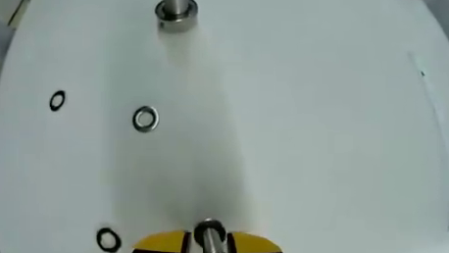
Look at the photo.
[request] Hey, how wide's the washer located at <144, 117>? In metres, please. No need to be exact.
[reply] Something like 0.02 m.
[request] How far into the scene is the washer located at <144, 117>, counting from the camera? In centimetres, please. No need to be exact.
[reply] I'd say 14 cm.
